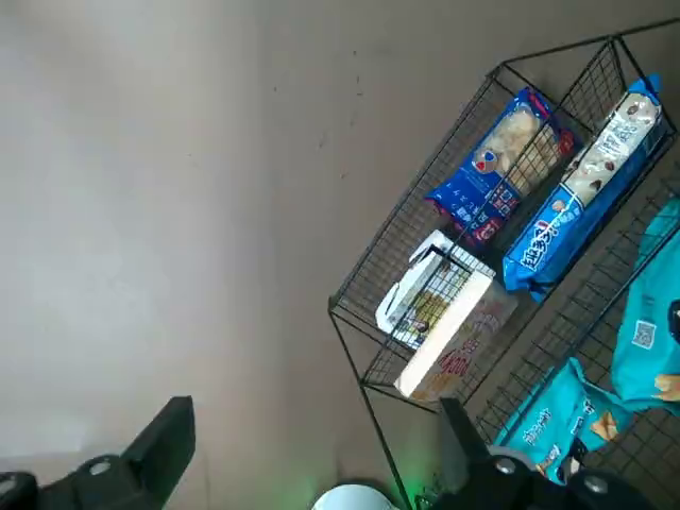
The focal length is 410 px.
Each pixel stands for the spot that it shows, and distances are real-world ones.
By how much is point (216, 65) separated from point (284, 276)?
0.316m

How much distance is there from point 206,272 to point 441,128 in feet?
1.334

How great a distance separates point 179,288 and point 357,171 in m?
0.324

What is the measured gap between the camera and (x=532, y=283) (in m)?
0.423

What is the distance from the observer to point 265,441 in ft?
2.200

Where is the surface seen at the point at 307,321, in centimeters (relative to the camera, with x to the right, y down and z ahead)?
(-5.2, 10.0, 63.5)

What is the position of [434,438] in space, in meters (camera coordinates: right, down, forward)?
(0.150, 0.294, 0.664)

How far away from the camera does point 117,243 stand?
61.8 cm

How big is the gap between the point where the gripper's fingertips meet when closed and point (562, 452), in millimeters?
175

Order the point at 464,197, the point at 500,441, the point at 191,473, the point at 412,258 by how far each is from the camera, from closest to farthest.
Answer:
the point at 500,441 < the point at 464,197 < the point at 412,258 < the point at 191,473

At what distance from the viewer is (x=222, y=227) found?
613mm

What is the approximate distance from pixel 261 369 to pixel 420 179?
380mm

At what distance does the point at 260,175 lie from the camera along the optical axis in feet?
1.965

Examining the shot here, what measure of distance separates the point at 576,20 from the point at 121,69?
636 millimetres

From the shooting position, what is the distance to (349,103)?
581 millimetres

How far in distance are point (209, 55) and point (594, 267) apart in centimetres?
64.0

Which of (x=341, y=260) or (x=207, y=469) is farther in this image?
(x=207, y=469)

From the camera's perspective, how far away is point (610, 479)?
0.089 metres

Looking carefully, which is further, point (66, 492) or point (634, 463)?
point (634, 463)

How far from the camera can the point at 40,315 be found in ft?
2.095

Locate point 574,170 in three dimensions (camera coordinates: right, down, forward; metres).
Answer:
(0.232, -0.086, 0.406)

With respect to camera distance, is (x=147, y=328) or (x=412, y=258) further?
(x=147, y=328)

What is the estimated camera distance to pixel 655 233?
0.247 metres

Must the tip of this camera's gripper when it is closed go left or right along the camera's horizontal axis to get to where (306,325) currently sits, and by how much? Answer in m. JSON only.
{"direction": "left", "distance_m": 0.045}

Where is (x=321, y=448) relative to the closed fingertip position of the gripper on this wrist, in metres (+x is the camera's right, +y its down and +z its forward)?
(-0.024, 0.260, 0.516)

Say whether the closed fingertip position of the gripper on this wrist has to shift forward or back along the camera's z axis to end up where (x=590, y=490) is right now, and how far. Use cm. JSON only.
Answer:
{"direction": "back", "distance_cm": 6.8}

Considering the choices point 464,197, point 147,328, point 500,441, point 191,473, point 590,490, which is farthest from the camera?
point 191,473
